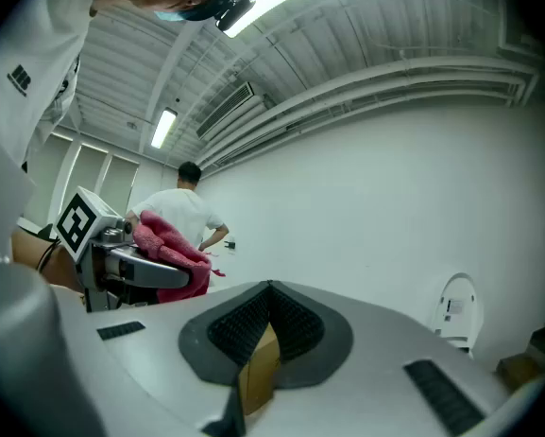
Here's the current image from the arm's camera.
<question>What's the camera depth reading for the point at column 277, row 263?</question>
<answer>5.2 ft</answer>
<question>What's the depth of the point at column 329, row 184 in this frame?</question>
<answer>4.5 ft</answer>
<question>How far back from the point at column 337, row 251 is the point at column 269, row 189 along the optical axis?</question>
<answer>2.2 ft</answer>
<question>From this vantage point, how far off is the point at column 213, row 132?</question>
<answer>6.5 ft</answer>
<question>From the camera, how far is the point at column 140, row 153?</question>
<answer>8.9 ft</answer>
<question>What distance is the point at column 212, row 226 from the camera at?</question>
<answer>3.9 ft</answer>
